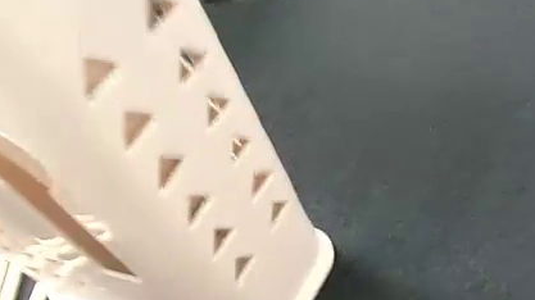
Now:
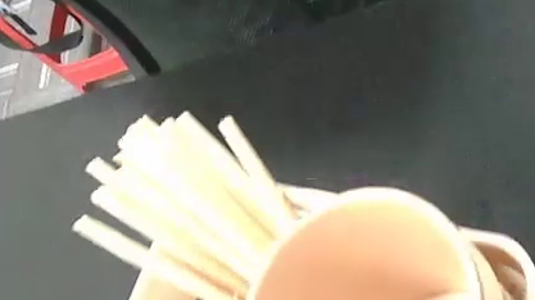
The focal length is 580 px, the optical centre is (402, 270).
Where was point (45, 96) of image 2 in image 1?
out of view
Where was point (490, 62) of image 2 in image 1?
[286, 23]
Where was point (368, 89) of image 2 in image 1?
hidden
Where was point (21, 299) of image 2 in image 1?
out of view
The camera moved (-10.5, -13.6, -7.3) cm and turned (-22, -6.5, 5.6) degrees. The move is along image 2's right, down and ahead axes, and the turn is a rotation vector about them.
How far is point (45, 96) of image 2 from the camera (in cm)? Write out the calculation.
Same point in image 1: out of view, so can't triangulate
Estimated depth ≈ 141.4 cm
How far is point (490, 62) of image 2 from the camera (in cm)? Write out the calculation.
Same point in image 1: (286, 23)
Lens distortion: small
With the camera's turn undone = (286, 23) rotated by (22, 6.5, -5.6) degrees = (288, -286)
Shift in y = -286 - 62 = -348 px
Pixels from centre = -286 - 270 = -556 px
Depth = (focal length * move down - pixels from centre * move ahead) / shift = (580 * (-13.6) - (-556) * (-7.3)) / (-348) = (-7888 - 4058.8) / (-348) = -11946.8 / (-348) = 34.3 cm
